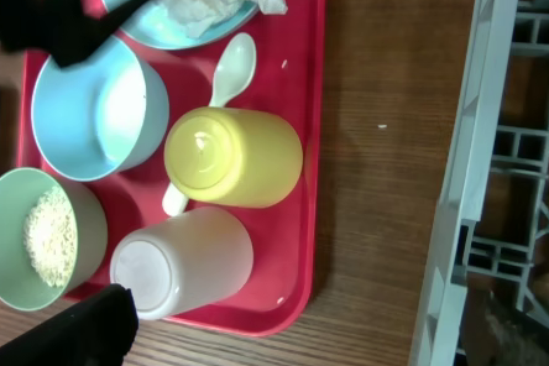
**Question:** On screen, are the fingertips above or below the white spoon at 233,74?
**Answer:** below

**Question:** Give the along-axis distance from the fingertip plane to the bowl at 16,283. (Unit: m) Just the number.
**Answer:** 0.203

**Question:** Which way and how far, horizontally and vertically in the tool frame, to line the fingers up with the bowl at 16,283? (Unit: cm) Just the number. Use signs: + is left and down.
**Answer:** (25.0, 17.9)

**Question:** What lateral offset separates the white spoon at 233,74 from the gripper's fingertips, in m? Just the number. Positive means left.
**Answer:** 0.049

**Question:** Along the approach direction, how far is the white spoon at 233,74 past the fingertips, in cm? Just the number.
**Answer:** 23.9

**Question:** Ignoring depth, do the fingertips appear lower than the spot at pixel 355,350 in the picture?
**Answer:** no

